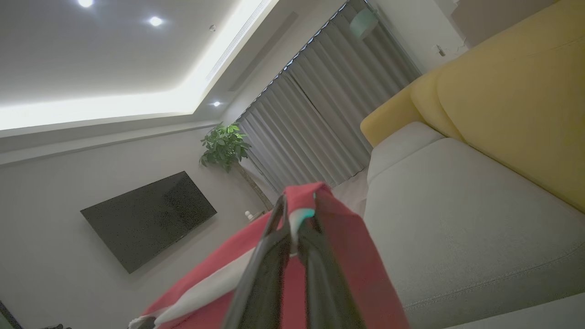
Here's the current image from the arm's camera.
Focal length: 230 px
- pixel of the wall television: (146, 220)
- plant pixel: (226, 144)
